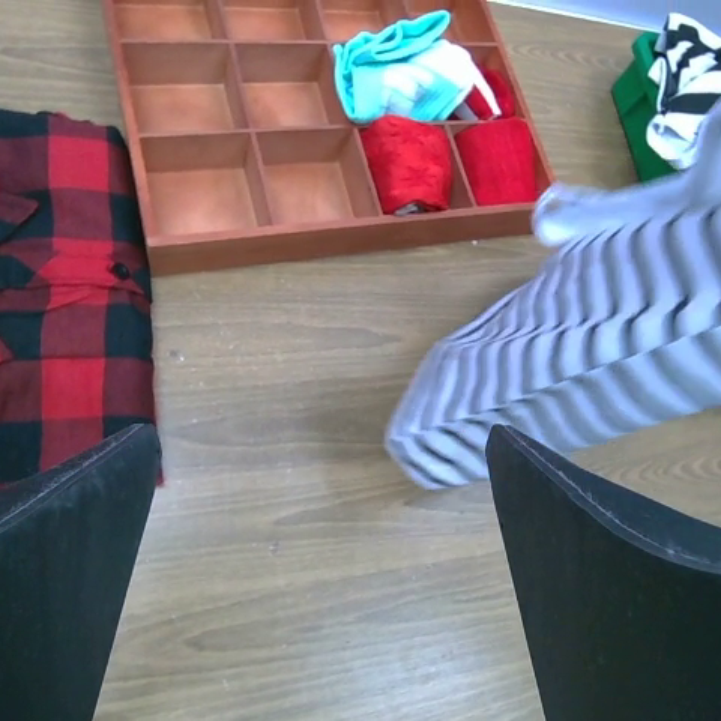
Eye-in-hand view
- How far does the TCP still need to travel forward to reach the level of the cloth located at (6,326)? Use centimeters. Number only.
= 17
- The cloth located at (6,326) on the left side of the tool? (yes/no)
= Yes
